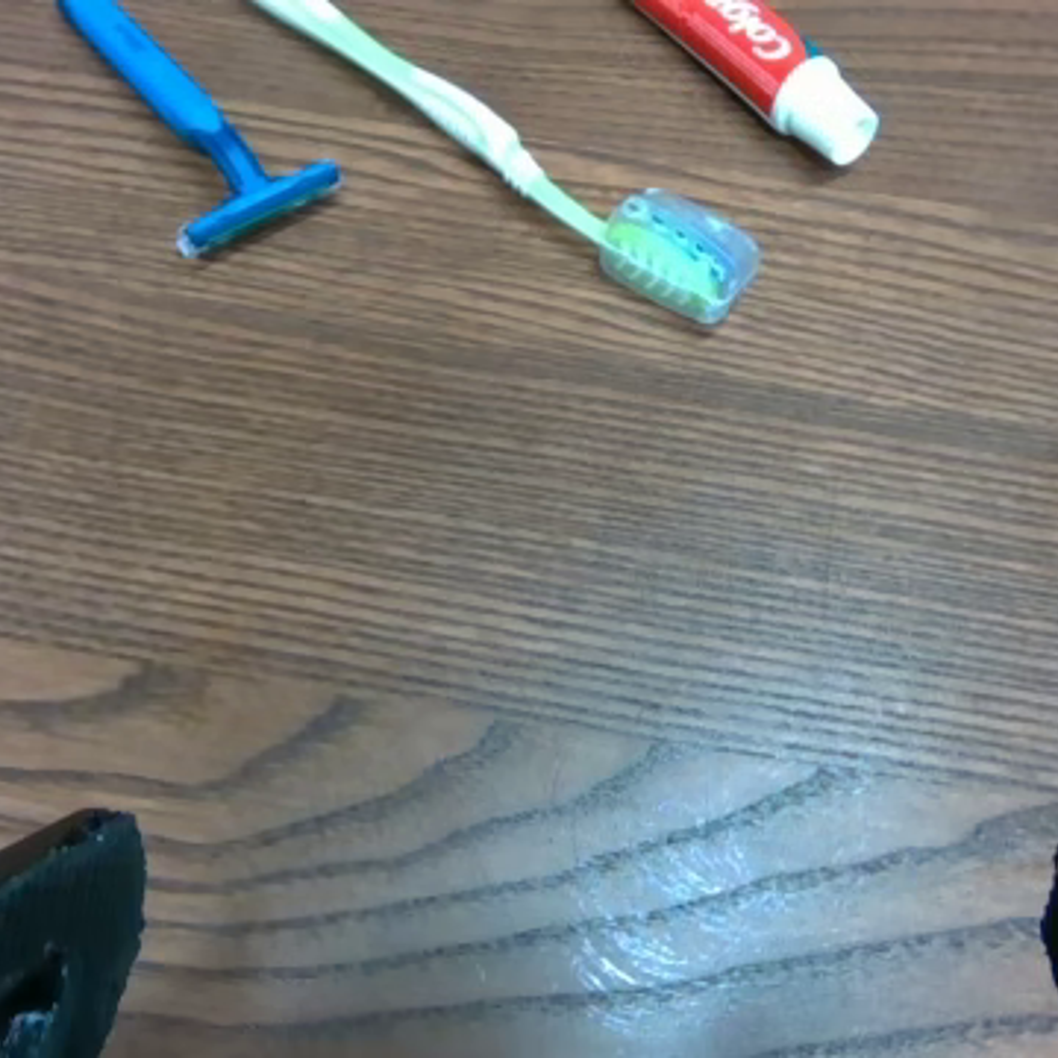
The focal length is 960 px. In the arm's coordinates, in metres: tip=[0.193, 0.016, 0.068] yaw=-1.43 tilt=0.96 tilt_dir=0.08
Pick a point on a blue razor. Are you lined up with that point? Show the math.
Blue razor: at (265, 195)
Where the gripper would land if lowered straight down: (539, 948)
Offset right in the image ≈ -0.072 m
Offset up in the image ≈ 0.164 m
Image right, in the arm's axes = (cos(yaw), sin(yaw)) = (cos(-1.43), sin(-1.43)) = (0.140, -0.990)
Image up, in the arm's axes = (-sin(yaw), cos(yaw)) = (0.990, 0.140)
Move = offset right · image right + offset up · image up = -0.072 · (0.140, -0.990) + 0.164 · (0.990, 0.140) = (0.152, 0.094) m
Goal = tip + move = (0.193, 0.016) + (0.152, 0.094) = (0.345, 0.110) m
Distance to move = √(0.152² + 0.094²) = 0.179 m
Lined up (within 0.02 m)? 0.179 ≥ 0.02, so no
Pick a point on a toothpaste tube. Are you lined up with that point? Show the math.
Toothpaste tube: at (812, 113)
Where the gripper would land if lowered straight down: (539, 948)
Offset right in the image ≈ 0.066 m
Offset up in the image ≈ 0.206 m
Image right, in the arm's axes = (cos(yaw), sin(yaw)) = (cos(-1.43), sin(-1.43)) = (0.140, -0.990)
Image up, in the arm's axes = (-sin(yaw), cos(yaw)) = (0.990, 0.140)
Move = offset right · image right + offset up · image up = 0.066 · (0.140, -0.990) + 0.206 · (0.990, 0.140) = (0.213, -0.037) m
Goal = tip + move = (0.193, 0.016) + (0.213, -0.037) = (0.406, -0.021) m
Distance to move = √(0.213² + (-0.037)²) = 0.216 m
Lined up (within 0.02 m)? 0.216 ≥ 0.02, so no
